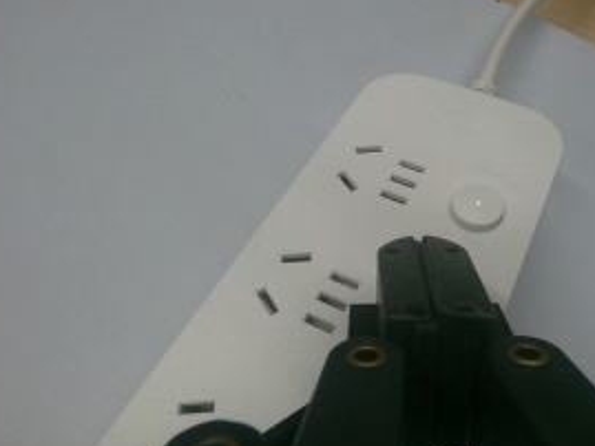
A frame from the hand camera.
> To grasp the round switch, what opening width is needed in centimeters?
1.4 cm
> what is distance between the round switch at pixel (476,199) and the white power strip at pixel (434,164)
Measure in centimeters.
1.7 cm
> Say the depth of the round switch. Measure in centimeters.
13.2 cm
